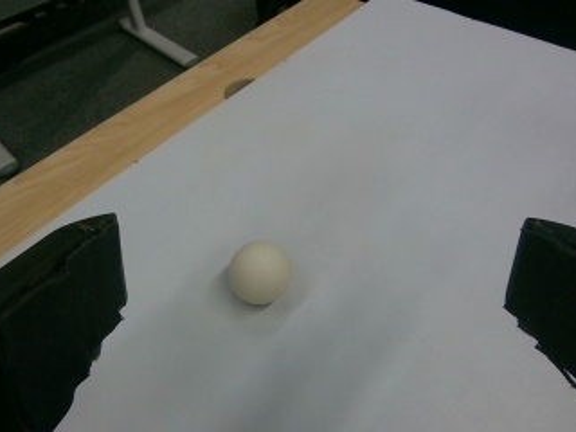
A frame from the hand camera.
What's the range from the camera to the spot at <427, 348>? I need it in inches. Return JSON. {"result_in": 9.5}
What is the direct line distance between the spot at <429, 117> and the small white ball near <258, 272>? I need it in inches. Return JSON. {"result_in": 9.3}
Depth difference? the spot at <117, 166> vs. the small white ball near <258, 272>. I need it in inches. Return JSON. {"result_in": 5.2}
